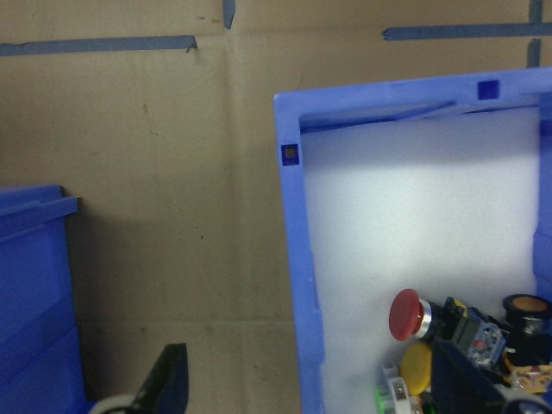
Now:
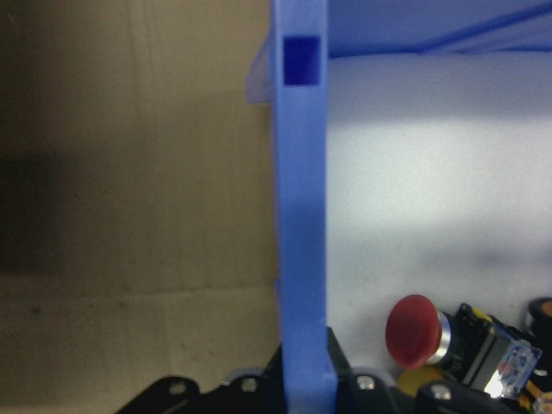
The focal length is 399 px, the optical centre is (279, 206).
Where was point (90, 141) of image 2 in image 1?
[194, 198]
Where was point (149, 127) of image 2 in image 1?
[238, 188]
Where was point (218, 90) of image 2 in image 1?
hidden
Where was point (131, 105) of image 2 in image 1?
[225, 172]
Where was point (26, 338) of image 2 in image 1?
[133, 352]
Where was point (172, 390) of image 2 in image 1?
on the gripper
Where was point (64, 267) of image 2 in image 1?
[166, 296]
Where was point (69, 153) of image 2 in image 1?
[177, 207]
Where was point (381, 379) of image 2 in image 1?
on the gripper
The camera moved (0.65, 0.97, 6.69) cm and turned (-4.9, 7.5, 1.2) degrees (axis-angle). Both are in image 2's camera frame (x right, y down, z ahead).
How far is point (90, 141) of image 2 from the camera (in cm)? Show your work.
Same point in image 1: (194, 198)
Lens distortion: small
Corrected for the turn = (194, 198) rotated by (4.9, -7.5, -1.2) degrees = (136, 165)
Parallax in x = 136 - 90 = 46 px
Pixels from centre = 136 - 279 = -143 px
Depth = (focal length * move right - pixels from centre * move ahead) / parallax = (399 * 0.65 - (-143) * 6.69) / 46 = (259.35 - (-956.67)) / 46 = 1216.02 / 46 = 26.4 cm
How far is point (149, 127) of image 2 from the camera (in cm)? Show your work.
Same point in image 1: (238, 188)
Lens distortion: small
Corrected for the turn = (238, 188) rotated by (4.9, -7.5, -1.2) degrees = (183, 154)
Parallax in x = 183 - 149 = 34 px
Pixels from centre = 183 - 279 = -96 px
Depth = (focal length * move right - pixels from centre * move ahead) / parallax = (399 * 0.65 - (-96) * 6.69) / 34 = (259.35 - (-642.24)) / 34 = 901.59 / 34 = 26.5 cm
